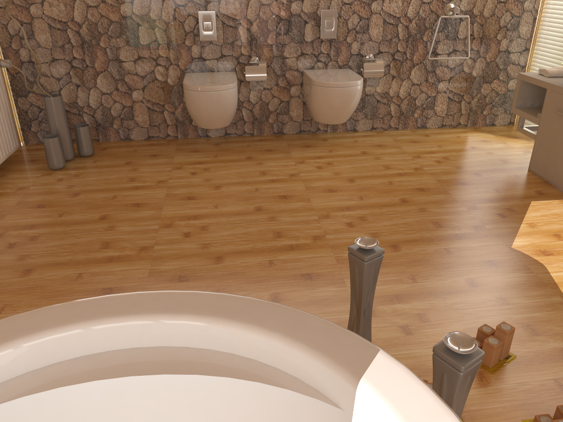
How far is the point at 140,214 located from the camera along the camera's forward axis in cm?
265

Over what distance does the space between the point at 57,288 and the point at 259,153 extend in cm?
185

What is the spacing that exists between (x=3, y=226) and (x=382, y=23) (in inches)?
113

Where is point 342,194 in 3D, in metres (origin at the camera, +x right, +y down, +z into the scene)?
(0.36, -0.10, 2.88)

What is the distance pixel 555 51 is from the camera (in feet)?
11.9

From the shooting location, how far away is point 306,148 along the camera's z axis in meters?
3.62

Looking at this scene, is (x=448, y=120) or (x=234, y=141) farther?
(x=448, y=120)

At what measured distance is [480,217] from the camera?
8.53 feet

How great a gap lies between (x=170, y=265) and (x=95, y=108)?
1.99m

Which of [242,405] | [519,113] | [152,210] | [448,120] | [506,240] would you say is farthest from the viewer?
[448,120]

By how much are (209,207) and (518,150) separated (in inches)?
91.8

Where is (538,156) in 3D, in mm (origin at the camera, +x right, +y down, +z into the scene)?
(1633, -347, 3097)

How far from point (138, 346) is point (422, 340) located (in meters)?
1.22

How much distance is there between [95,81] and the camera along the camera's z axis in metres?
3.56

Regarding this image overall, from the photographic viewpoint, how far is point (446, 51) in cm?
378

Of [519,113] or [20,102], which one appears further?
[20,102]

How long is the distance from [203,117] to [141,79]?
64cm

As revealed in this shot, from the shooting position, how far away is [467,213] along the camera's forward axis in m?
2.64

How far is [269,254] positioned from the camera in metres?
2.26

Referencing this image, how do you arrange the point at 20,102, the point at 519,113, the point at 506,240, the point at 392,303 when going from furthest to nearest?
the point at 20,102
the point at 519,113
the point at 506,240
the point at 392,303

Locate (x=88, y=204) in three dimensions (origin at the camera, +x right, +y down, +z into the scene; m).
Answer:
(-1.09, -0.04, 2.76)

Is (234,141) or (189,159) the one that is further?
(234,141)

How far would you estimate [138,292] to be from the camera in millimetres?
825
